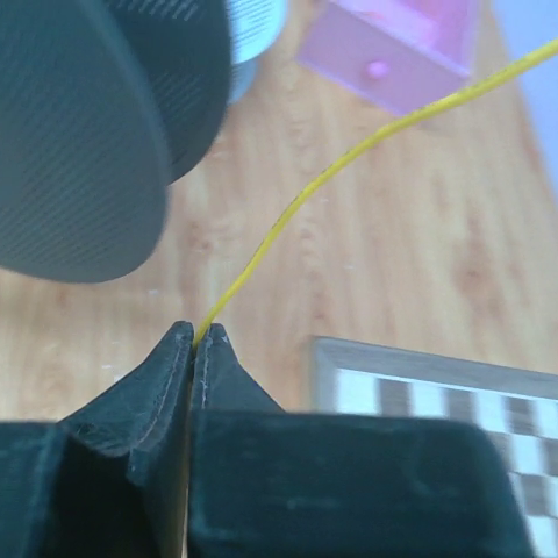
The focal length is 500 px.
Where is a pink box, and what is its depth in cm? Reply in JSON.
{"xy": [388, 47], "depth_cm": 45.6}
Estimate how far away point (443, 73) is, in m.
0.46
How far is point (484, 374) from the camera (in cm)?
40.8
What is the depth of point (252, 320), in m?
0.39
